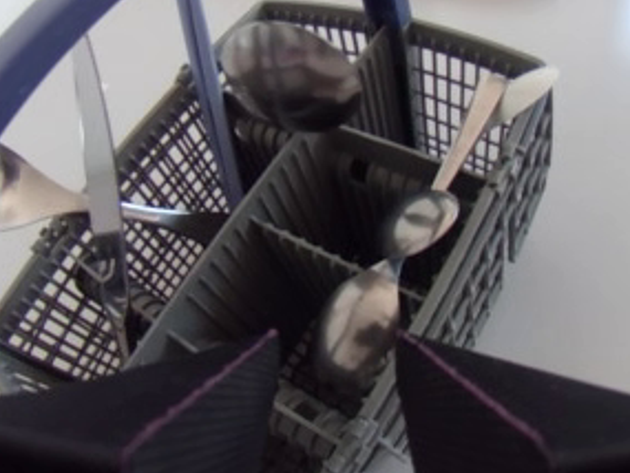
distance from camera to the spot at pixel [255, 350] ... 0.093 m
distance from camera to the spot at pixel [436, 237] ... 0.156 m
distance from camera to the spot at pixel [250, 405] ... 0.090 m
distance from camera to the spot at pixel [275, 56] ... 0.137 m
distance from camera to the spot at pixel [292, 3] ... 0.229 m
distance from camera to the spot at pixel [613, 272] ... 0.243 m
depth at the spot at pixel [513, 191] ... 0.176 m
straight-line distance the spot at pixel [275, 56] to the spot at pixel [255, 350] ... 0.085 m
